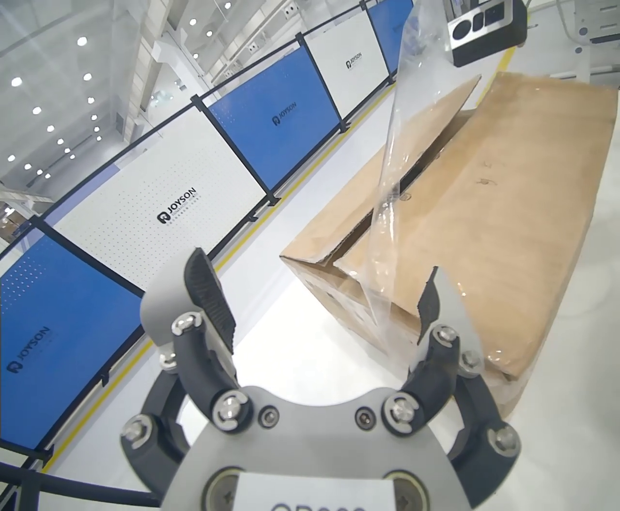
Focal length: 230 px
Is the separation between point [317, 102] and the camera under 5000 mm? Yes
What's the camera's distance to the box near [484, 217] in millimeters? ~156 mm
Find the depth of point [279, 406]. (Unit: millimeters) ~68 mm
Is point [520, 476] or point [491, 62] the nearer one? Point [520, 476]
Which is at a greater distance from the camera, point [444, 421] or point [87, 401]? Point [87, 401]
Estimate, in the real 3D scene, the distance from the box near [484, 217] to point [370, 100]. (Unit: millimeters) ~3708 mm
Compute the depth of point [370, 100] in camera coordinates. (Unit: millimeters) ~3132 mm
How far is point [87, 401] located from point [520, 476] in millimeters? ~2671 mm
